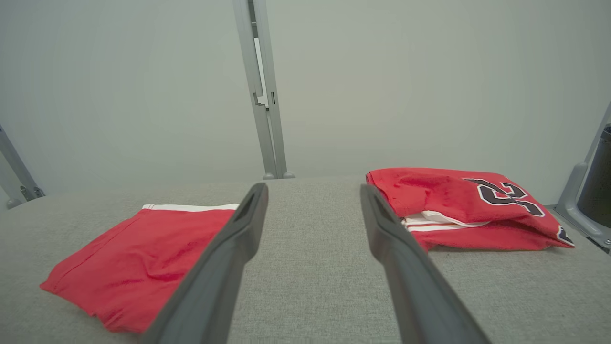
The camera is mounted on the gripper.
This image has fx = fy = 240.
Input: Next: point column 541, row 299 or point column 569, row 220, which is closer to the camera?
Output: Closer: point column 541, row 299
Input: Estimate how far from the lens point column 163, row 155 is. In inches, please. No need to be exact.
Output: It's roughly 32 inches from the lens.
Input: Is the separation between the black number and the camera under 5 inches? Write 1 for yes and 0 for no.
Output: 0
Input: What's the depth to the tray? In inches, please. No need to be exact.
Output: I can't see the tray here.
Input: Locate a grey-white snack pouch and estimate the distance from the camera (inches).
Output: The camera can't see the grey-white snack pouch from here.
